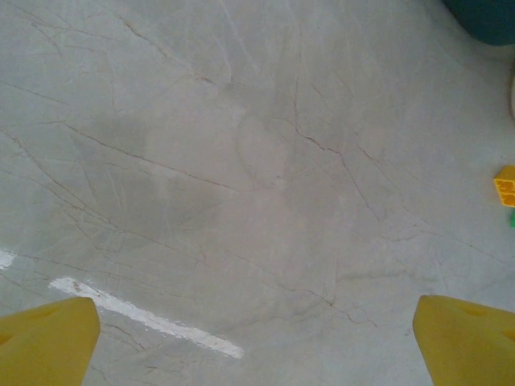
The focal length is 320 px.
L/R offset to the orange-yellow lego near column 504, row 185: 21.5 cm right
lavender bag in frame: No
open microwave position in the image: Not in the image
